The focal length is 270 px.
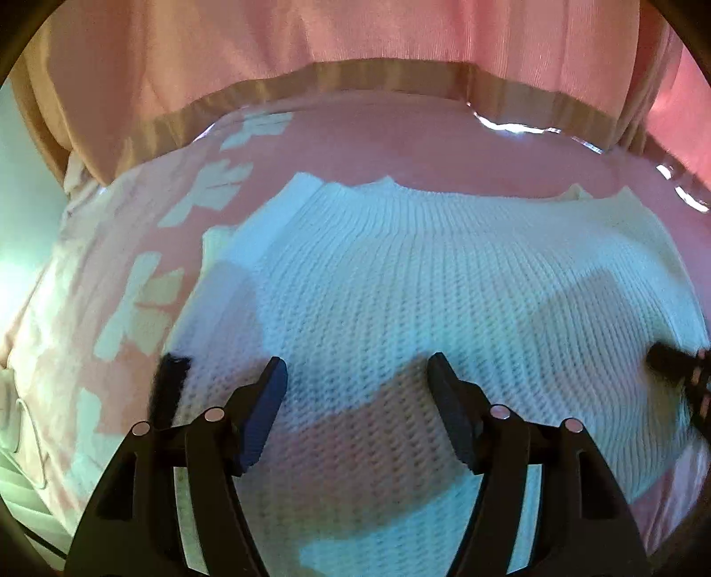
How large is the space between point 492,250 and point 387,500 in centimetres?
14.7

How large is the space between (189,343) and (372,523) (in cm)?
12.4

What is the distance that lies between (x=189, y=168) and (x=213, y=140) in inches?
2.89

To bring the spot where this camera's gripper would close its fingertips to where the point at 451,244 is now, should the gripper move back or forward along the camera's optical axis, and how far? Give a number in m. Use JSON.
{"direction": "forward", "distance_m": 0.030}

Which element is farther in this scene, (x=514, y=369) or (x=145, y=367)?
(x=145, y=367)

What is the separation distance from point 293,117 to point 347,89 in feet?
0.315

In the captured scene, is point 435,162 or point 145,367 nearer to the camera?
point 145,367

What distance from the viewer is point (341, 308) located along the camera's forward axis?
0.139 metres

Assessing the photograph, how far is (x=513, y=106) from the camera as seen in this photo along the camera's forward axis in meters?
0.270

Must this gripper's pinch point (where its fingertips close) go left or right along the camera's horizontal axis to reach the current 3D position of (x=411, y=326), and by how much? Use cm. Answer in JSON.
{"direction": "right", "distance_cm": 2.9}

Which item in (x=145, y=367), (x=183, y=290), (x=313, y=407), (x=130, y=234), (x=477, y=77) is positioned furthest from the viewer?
(x=477, y=77)

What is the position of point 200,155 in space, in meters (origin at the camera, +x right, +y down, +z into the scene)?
(-0.212, -0.187, 0.305)

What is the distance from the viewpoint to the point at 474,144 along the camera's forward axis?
26.3 centimetres

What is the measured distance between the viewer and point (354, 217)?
18.1 centimetres

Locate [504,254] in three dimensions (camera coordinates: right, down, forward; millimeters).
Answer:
(93, -22, 150)

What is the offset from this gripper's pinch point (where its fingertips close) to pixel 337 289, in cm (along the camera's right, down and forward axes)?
(-0.8, -3.5, 1.6)

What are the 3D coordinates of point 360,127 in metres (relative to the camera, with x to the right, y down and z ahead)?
(0.009, -0.201, 0.295)

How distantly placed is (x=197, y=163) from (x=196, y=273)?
7.93 inches

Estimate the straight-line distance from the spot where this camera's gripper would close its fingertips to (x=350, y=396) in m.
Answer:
0.020

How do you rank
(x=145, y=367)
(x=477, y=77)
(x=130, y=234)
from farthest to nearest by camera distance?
1. (x=477, y=77)
2. (x=130, y=234)
3. (x=145, y=367)

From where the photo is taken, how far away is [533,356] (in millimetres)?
112

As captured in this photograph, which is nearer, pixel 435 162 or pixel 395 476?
pixel 395 476

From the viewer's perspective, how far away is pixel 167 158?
315mm

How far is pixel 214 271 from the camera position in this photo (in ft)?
0.482

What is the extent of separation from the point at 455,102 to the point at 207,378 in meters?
0.455

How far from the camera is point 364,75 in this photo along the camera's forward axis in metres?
0.311

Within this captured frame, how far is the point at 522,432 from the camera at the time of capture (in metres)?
0.061
